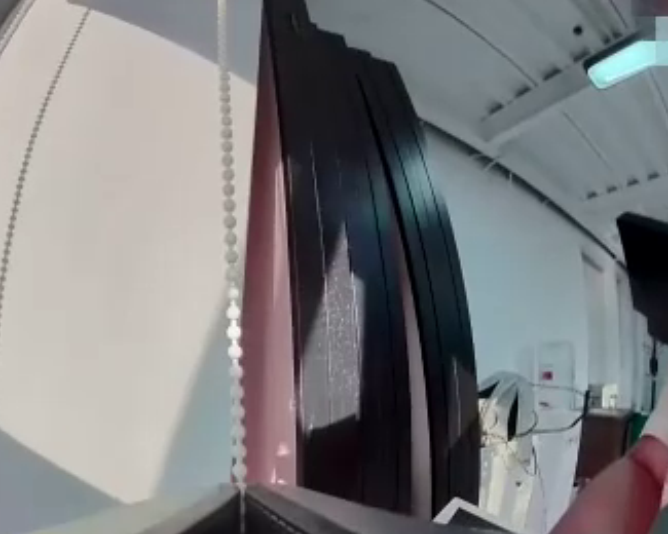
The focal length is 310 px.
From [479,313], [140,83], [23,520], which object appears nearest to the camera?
[23,520]

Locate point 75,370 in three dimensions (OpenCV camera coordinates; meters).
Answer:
(-0.165, 0.063, 0.146)

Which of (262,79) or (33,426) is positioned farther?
(262,79)

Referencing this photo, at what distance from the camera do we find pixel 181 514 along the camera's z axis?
6.0 cm

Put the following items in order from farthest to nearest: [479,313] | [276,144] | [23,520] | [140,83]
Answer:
[479,313]
[276,144]
[140,83]
[23,520]

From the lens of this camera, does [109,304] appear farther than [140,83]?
No

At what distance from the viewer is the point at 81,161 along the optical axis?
0.187 meters

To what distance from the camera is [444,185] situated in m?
2.180

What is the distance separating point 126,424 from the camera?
15.4cm

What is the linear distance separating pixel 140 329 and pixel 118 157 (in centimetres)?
14.1

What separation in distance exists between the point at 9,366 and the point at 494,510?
1774 millimetres

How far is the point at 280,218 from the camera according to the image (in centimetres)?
30.8

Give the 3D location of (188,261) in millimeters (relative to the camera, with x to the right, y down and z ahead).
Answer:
(-104, -7, 210)

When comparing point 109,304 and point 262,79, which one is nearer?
point 109,304

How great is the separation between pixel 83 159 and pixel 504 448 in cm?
166.9

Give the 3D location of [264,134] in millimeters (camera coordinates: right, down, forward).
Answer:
(-68, -145, 328)

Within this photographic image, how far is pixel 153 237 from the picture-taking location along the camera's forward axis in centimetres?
20.2

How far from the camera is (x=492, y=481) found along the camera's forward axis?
1.175 meters

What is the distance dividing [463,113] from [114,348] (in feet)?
8.636

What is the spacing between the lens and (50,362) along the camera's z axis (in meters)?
0.138

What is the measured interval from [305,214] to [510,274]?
7.972 ft

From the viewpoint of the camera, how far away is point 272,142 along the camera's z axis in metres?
0.328

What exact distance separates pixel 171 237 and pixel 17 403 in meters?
0.164
